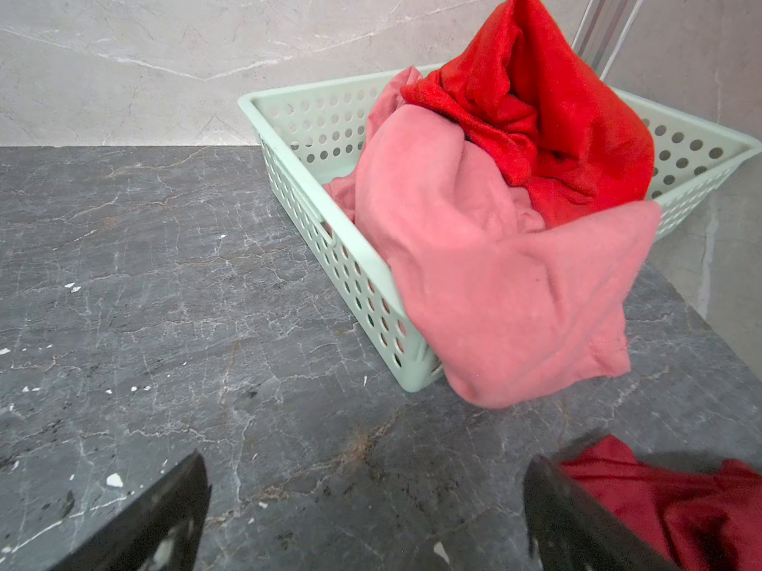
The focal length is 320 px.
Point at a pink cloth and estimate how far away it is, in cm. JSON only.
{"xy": [513, 294], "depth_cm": 12.6}
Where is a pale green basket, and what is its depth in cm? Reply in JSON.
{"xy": [306, 120], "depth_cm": 30.2}
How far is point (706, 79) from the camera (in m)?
0.29
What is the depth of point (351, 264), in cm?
18.9
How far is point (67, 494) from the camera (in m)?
0.15
